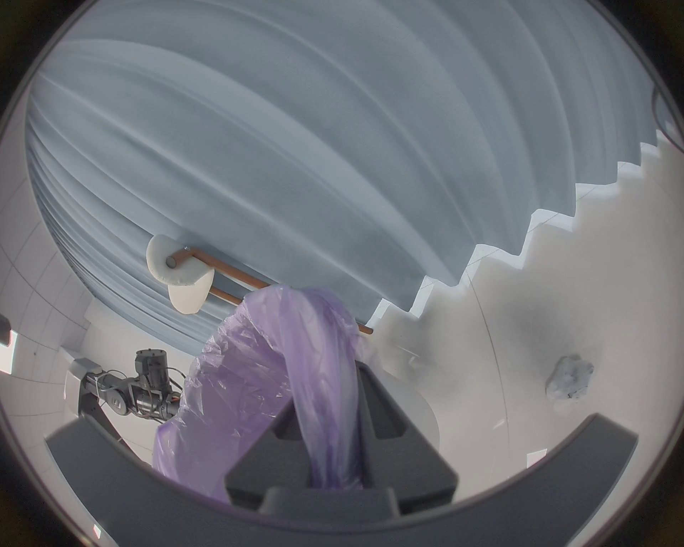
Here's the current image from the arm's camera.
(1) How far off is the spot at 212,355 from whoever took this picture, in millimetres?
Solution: 161 mm
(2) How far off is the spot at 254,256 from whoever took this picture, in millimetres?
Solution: 494 mm
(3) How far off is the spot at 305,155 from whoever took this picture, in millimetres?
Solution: 293 mm
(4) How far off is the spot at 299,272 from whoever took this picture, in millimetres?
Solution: 562 mm
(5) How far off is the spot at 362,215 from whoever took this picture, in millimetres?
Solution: 437 mm
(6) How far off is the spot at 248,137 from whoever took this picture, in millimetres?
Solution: 303 mm
